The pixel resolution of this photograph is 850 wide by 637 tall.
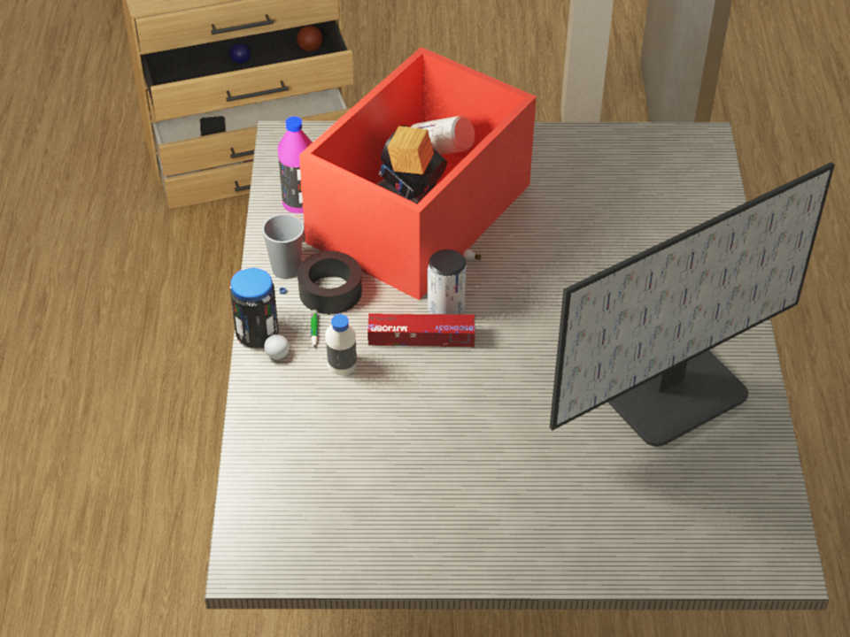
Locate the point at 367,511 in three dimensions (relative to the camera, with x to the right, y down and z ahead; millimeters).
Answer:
(-92, 312, 2504)

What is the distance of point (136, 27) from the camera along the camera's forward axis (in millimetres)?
3851

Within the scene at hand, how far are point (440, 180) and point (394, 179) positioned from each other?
14.0 centimetres

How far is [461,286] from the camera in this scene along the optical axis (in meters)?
2.739

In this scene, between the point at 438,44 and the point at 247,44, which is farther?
the point at 438,44

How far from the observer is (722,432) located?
2.619 m

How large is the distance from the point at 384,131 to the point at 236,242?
1.174 metres

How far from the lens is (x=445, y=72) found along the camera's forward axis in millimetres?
2958

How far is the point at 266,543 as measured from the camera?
2461mm

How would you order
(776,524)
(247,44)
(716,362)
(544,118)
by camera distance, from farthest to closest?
(544,118)
(247,44)
(716,362)
(776,524)

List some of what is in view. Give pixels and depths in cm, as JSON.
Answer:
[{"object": "box", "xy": [421, 330], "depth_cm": 272.3}]

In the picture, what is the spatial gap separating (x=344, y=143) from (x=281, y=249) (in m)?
0.237

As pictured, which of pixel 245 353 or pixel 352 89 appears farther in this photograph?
pixel 352 89

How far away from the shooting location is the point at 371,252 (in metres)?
2.818

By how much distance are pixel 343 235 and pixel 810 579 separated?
1.022 metres

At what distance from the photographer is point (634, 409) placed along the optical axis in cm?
263.9

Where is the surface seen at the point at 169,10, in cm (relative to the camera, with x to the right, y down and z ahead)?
(-62.7, -75.7, 381.1)

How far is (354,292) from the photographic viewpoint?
2.789 m
